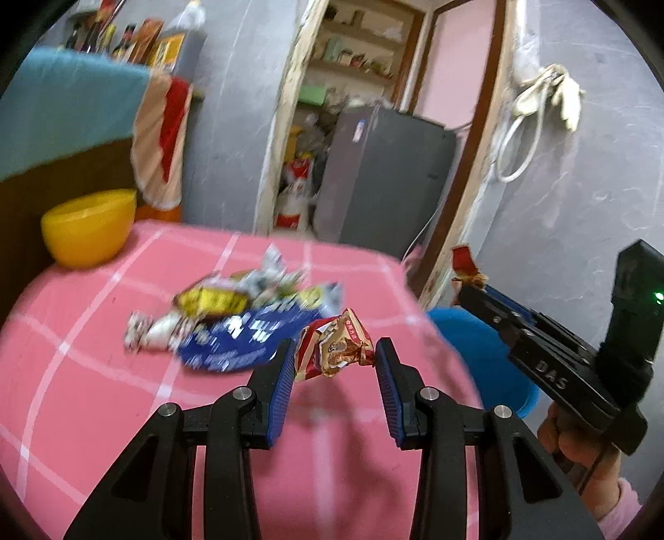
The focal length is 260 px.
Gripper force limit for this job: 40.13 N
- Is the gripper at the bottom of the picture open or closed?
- Open
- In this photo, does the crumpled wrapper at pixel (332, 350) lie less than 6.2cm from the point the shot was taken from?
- No
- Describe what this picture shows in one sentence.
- A gripper's two black fingers reach over a pink-covered table with a pile of crumpled wrappers, while a hand at the right holds another gripper device with a wrapper at its tip.
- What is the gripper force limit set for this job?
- The gripper force limit is 40.13 N.
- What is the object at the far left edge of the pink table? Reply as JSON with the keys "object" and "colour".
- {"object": "bowl", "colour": "yellow"}
